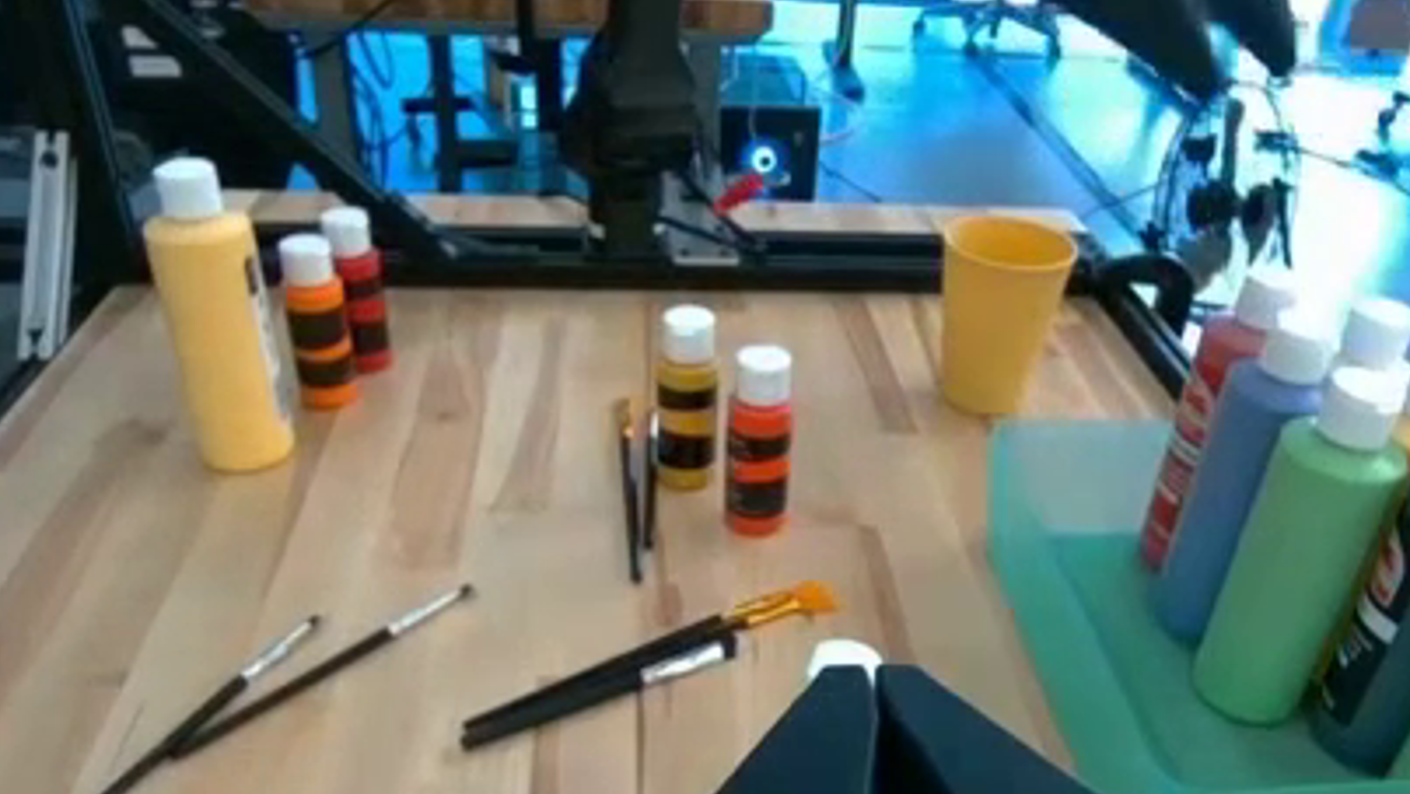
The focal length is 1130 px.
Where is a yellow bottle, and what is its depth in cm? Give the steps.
Pixel: (204, 257)
Opposite edges: (181, 158), (253, 471)
Size in the image = sqrt((253 - 181)^2 + (471 - 158)^2) = 321 px
Physical size: about 16.4 cm
Depth = focal length * physical size / size in the image = 1130 * 16.4 / 321 = 57.7 cm
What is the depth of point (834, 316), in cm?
81.9
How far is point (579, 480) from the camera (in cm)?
63.0
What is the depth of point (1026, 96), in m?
4.07
